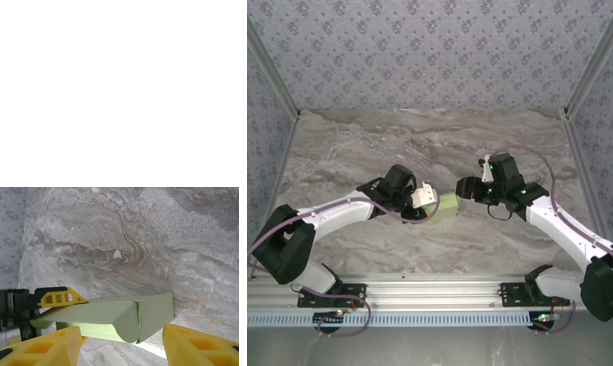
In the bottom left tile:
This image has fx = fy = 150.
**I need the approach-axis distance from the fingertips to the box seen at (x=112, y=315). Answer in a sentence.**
The box seen at (x=112, y=315) lies ahead of the gripper tips, along the gripper axis, by 32 mm.

